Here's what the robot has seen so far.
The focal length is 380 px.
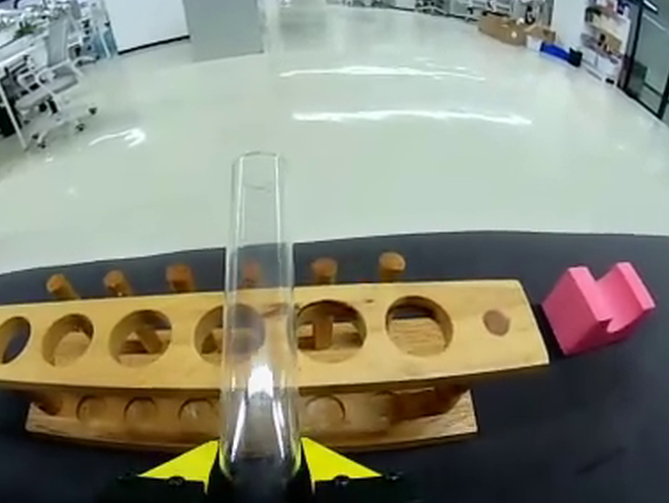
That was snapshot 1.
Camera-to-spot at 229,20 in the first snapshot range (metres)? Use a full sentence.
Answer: By my estimate, the spot at 229,20 in the first snapshot is 2.91 m from the camera.
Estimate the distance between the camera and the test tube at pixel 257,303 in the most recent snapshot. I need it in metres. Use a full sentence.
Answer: The range from the camera to the test tube at pixel 257,303 in the most recent snapshot is 0.10 m.
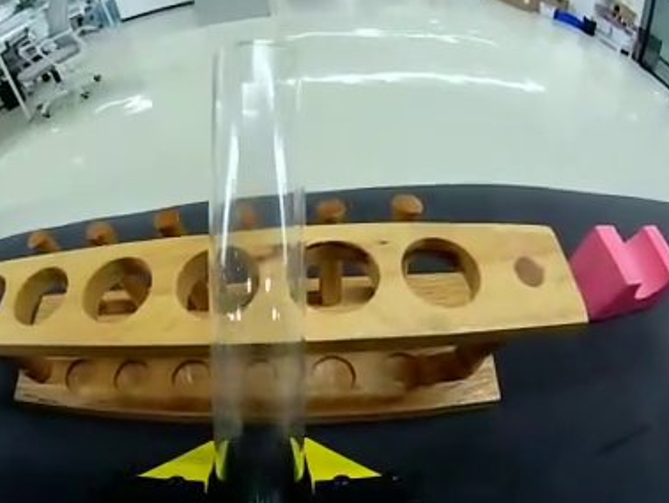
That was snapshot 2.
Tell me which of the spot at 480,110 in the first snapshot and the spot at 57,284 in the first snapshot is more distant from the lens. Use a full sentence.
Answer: Of the spot at 480,110 in the first snapshot and the spot at 57,284 in the first snapshot, the camera is farther from the spot at 480,110 in the first snapshot.
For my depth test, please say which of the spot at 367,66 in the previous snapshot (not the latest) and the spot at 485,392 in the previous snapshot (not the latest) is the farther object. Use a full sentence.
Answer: Given the spot at 367,66 in the previous snapshot (not the latest) and the spot at 485,392 in the previous snapshot (not the latest), the farther one from the lens is the spot at 367,66 in the previous snapshot (not the latest).
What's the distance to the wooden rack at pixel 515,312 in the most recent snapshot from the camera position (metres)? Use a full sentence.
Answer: The depth of the wooden rack at pixel 515,312 in the most recent snapshot is 0.09 m.
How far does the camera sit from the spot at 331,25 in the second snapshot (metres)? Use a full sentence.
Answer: The range from the camera to the spot at 331,25 in the second snapshot is 2.76 m.
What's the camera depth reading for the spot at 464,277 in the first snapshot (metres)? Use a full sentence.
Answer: The depth at the spot at 464,277 in the first snapshot is 0.24 m.
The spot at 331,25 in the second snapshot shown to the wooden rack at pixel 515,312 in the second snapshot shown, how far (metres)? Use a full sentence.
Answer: The spot at 331,25 in the second snapshot shown and the wooden rack at pixel 515,312 in the second snapshot shown sit about 3.30 m from each other.
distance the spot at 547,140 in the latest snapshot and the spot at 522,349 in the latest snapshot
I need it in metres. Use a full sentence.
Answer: In the real scene, the spot at 547,140 in the latest snapshot and the spot at 522,349 in the latest snapshot are separated by 2.14 m, point to point.
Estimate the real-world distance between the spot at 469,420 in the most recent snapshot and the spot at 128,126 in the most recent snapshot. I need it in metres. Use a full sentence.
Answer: Going straight from the spot at 469,420 in the most recent snapshot to the spot at 128,126 in the most recent snapshot covers 2.19 m.
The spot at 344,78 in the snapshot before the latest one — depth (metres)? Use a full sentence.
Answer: From where the picture was taken, the spot at 344,78 in the snapshot before the latest one is about 2.72 m away.
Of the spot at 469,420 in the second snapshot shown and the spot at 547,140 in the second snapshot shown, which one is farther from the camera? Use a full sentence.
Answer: Looking at the spot at 547,140 in the second snapshot shown and the spot at 469,420 in the second snapshot shown, the one further back is the spot at 547,140 in the second snapshot shown.
